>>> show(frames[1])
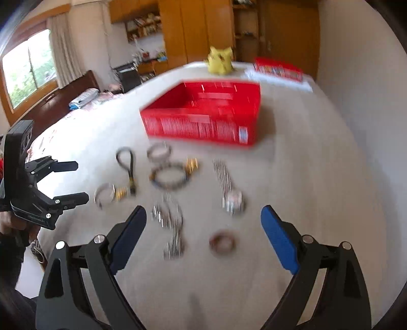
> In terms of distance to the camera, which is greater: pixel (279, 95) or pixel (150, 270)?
Pixel (279, 95) sits farther back.
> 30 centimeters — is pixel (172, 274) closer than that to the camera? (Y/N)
Y.
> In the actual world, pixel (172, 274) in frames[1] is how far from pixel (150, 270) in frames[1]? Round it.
Roughly 3 centimeters.
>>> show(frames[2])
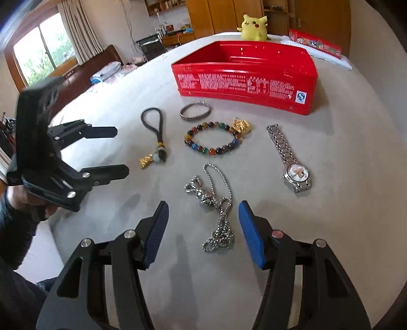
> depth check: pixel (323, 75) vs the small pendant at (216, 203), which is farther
My answer is pixel (323, 75).
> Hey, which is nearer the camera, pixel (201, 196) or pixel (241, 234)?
Pixel (241, 234).
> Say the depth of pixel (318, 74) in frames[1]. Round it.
Around 170 centimeters.
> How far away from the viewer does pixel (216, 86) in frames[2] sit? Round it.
It's roughly 23 centimeters from the lens.
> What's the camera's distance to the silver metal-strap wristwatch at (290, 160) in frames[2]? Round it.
Its depth is about 16 centimeters.
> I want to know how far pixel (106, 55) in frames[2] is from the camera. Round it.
About 170 centimeters from the camera.
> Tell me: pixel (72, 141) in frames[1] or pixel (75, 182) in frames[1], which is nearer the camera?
The nearer one is pixel (75, 182) in frames[1].
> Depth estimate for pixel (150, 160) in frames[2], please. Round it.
Pixel (150, 160) in frames[2] sits about 19 centimeters away.
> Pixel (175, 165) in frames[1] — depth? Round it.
Close to 27 centimeters.
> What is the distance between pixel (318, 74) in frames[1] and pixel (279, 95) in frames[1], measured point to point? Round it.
I get 236 centimeters.
